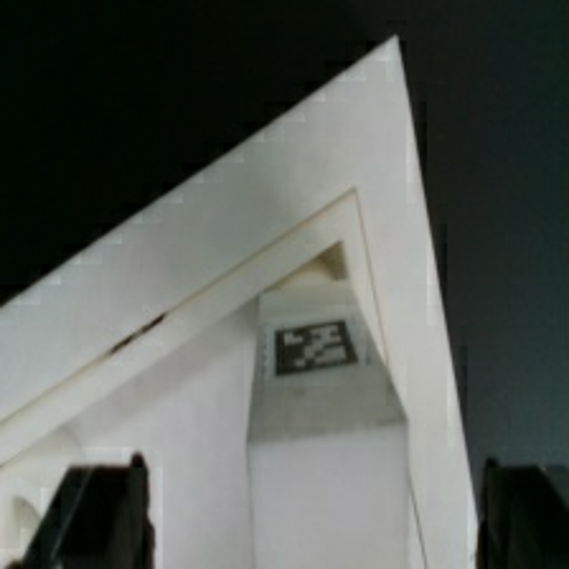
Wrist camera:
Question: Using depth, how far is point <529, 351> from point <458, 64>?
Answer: Roughly 7.3 centimeters

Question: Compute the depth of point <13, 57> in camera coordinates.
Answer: Roughly 14.8 centimeters

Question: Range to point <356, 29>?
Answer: Roughly 14.8 centimeters

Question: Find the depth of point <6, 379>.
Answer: Roughly 13.5 centimeters

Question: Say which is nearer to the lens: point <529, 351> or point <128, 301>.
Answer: Point <128, 301>

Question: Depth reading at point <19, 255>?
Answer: Roughly 15.8 centimeters

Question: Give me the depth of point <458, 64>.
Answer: Roughly 15.0 centimeters

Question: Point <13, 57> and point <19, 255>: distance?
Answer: Roughly 4.2 centimeters

